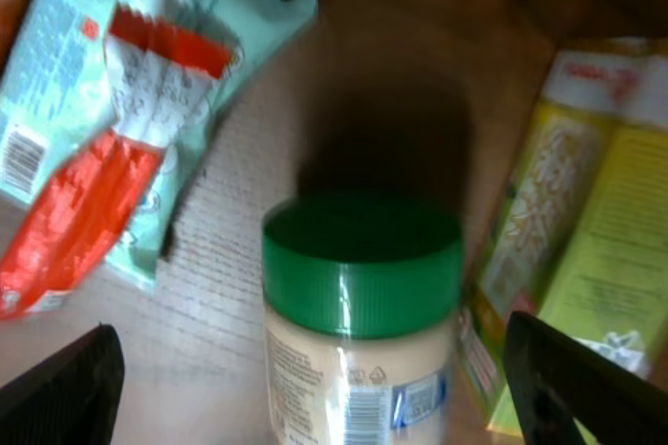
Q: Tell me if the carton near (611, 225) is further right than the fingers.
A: Yep
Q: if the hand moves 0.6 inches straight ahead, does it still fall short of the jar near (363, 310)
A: Yep
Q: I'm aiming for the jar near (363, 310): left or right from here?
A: Right.
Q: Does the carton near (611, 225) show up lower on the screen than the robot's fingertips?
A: Nope.
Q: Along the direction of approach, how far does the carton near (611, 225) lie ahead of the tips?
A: Around 41 millimeters forward.
